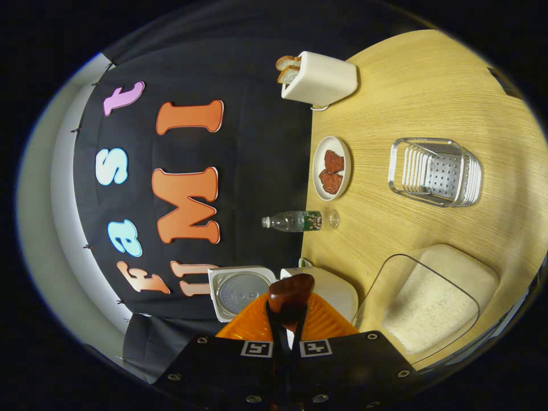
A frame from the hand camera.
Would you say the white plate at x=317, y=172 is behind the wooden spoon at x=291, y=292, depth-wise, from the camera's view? Yes
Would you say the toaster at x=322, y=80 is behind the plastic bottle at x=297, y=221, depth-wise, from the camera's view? No
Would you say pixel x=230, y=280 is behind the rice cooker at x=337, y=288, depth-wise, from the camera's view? Yes
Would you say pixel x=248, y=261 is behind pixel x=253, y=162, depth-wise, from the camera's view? Yes
